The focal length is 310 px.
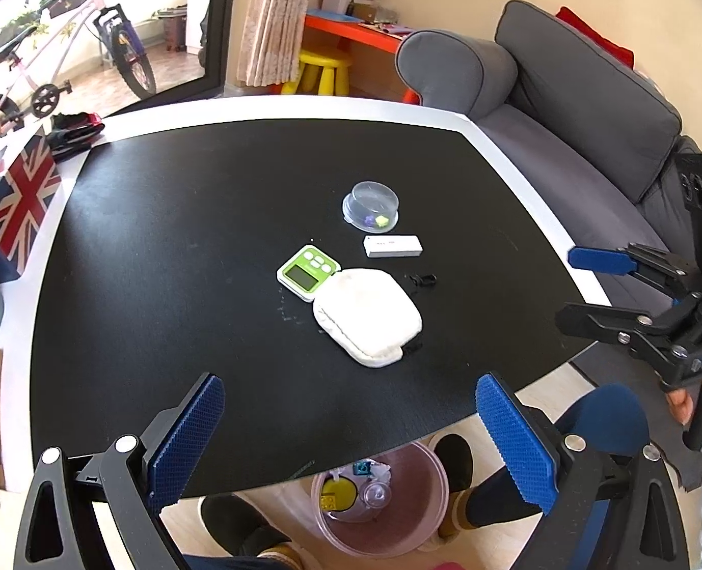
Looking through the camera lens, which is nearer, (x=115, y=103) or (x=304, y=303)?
(x=304, y=303)

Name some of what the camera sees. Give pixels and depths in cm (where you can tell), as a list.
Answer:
- clear bin (380, 499)
- lidded plastic cup (371, 205): 30.5 cm

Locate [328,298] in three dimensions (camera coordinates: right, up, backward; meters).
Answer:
(-0.017, -0.010, -0.241)

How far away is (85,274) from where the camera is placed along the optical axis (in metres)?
0.214

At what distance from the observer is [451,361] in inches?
10.03

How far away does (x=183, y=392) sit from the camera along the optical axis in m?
0.191

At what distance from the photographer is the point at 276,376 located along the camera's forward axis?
0.707 ft

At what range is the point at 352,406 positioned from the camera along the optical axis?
0.216 m

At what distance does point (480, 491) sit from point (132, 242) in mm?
613

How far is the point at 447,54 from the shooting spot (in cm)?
53.7

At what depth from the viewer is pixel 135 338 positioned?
20.1 cm

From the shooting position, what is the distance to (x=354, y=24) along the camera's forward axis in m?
0.940

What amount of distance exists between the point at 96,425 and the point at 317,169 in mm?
348

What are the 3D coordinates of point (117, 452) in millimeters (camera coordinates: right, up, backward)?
(-63, -44, -57)

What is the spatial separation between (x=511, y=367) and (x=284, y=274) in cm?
22.7

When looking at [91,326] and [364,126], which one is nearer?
[91,326]

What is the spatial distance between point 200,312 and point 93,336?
0.333 feet

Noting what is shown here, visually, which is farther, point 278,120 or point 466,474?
point 466,474
